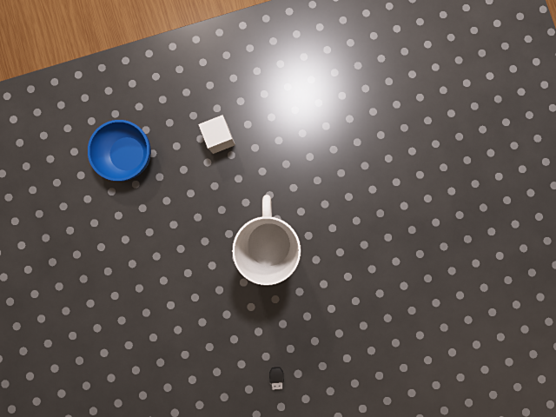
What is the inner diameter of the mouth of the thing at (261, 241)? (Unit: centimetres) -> 7.1 cm
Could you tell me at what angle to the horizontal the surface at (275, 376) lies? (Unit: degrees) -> 2 degrees
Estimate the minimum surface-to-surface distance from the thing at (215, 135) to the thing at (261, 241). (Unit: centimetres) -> 9.1 cm
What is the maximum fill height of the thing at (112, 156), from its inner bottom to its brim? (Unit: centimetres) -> 2.3 cm
